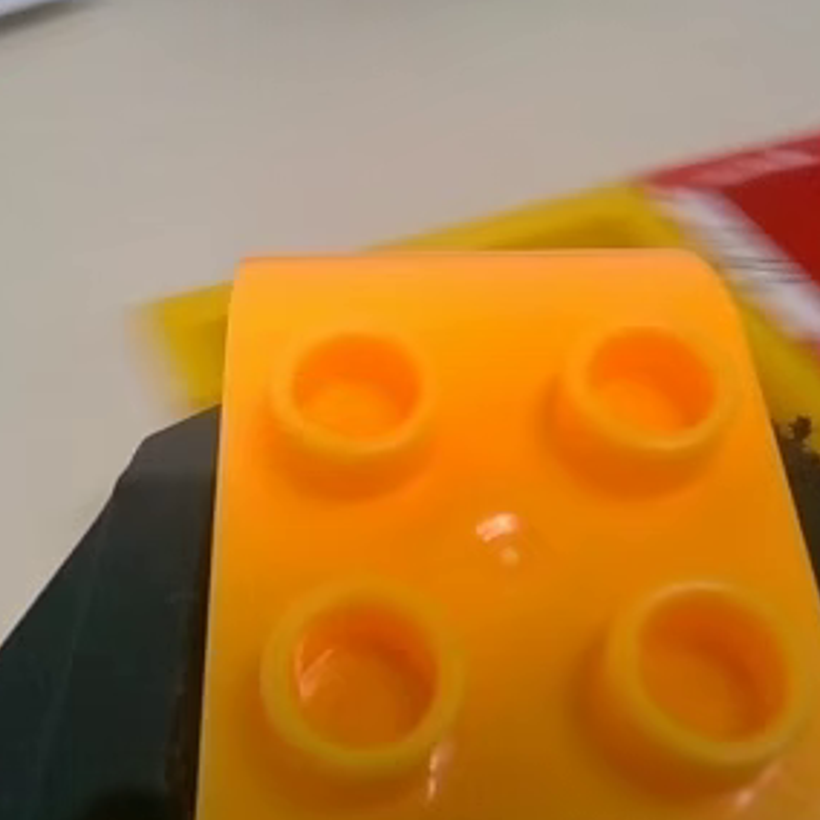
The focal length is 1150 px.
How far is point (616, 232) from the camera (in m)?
0.253
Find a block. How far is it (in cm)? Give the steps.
Pixel: (526, 703)
Endpoints: (211, 607), (817, 599)
Apparent span = sqrt((817 - 211)^2 + (607 - 599)^2) = 606 px
Physical span ≈ 3.4 cm
Distance = focal length * physical span / apparent span = 1150 * 3.4 / 606 = 6.5 cm
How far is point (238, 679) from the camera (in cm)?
6.1
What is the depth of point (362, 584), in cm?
6.1
